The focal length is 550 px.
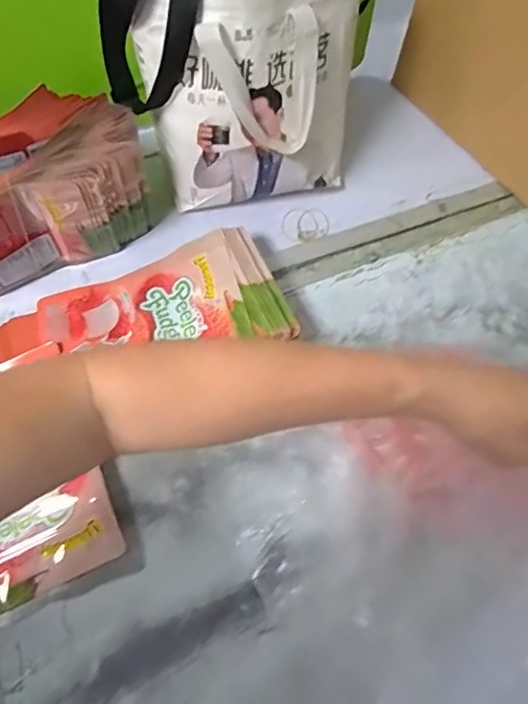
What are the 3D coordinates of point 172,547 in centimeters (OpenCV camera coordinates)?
(-8.5, 18.0, 52.5)

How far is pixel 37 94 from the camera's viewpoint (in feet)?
1.81

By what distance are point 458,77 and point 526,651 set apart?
62.3 cm

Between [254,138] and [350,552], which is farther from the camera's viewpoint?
[254,138]

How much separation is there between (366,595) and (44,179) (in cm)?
48.0

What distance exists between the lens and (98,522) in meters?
0.51

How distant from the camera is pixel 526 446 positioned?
0.36 meters

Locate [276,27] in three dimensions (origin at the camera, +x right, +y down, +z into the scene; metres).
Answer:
(0.012, -0.303, 0.485)

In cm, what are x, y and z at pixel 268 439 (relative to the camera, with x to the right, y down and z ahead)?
(0.5, 8.6, 55.7)

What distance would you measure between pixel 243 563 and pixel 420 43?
679mm

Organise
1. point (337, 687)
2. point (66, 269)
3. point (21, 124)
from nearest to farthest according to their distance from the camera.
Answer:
1. point (337, 687)
2. point (21, 124)
3. point (66, 269)

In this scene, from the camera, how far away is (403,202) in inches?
27.87

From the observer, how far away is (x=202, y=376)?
1.116 feet

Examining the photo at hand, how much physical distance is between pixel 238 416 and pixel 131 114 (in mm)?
380

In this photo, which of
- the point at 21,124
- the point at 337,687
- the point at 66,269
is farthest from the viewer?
the point at 66,269

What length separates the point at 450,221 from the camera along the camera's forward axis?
2.295 ft

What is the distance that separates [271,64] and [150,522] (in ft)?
1.50

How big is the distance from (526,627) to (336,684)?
0.512ft

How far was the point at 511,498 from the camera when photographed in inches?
17.78

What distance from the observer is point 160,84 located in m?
0.52

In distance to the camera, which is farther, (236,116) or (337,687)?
(236,116)

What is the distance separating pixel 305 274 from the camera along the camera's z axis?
0.66m
